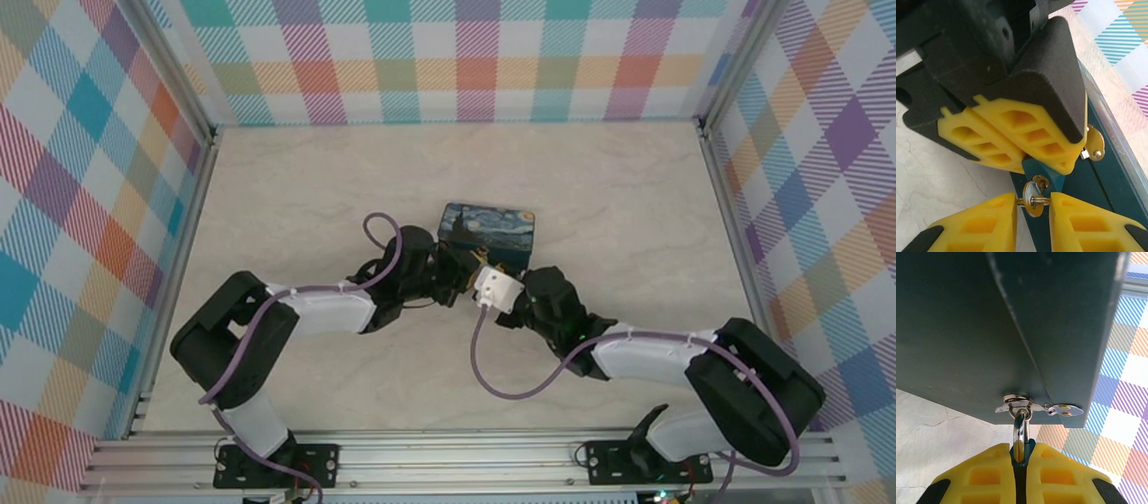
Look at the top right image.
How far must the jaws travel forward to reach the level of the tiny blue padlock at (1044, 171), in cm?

Estimated 0.7 cm.

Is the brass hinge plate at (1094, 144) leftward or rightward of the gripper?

Right!

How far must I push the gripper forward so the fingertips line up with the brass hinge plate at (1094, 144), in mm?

35 mm along the approach axis.

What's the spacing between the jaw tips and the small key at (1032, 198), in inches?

Around 0.2 in to the small key at (1032, 198).

